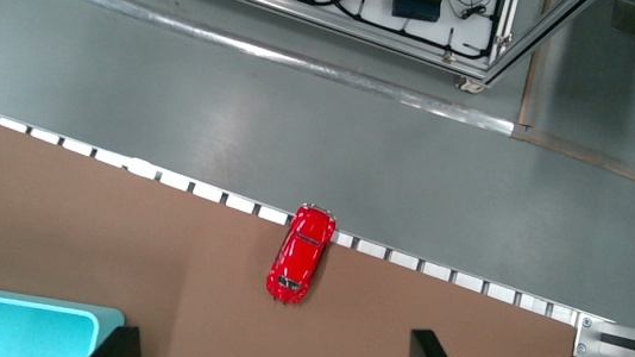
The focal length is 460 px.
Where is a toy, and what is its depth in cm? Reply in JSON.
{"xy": [313, 224], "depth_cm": 50.3}
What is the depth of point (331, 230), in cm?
50.8
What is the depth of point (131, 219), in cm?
51.4
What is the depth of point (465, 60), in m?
1.281
